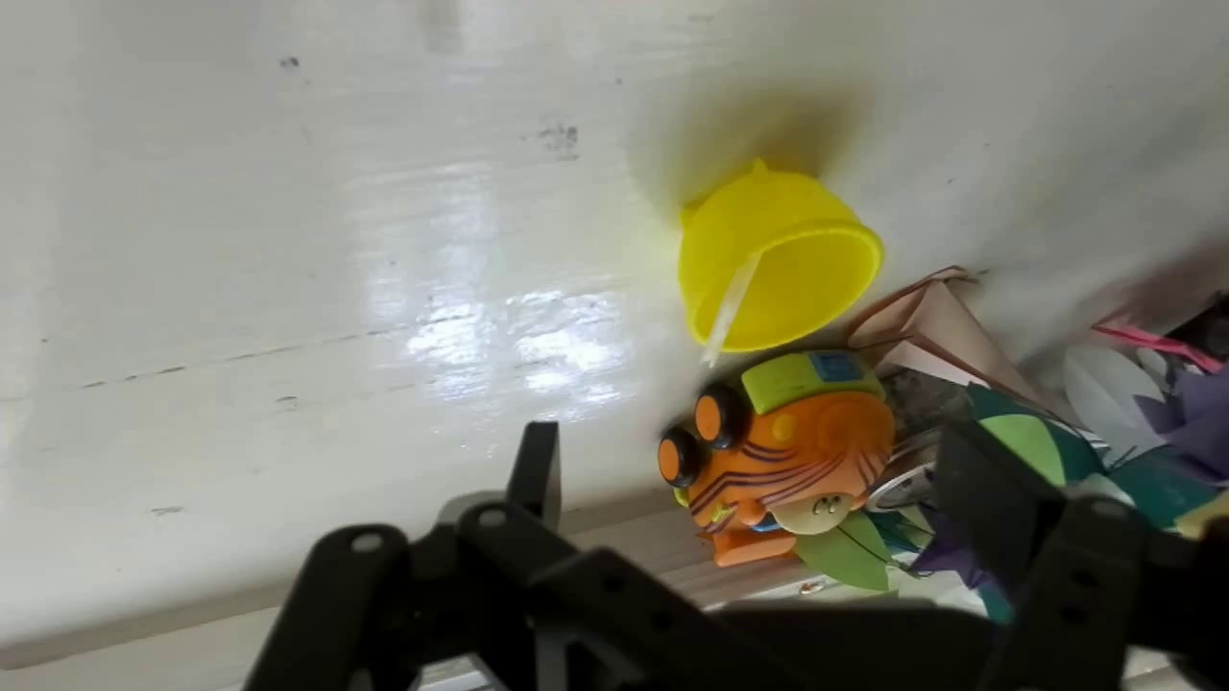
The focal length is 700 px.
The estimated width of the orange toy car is 11 centimeters.
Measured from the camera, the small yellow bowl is 18 centimeters away.
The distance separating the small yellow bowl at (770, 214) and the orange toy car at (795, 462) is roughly 15 centimeters.
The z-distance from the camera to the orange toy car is 30 centimeters.
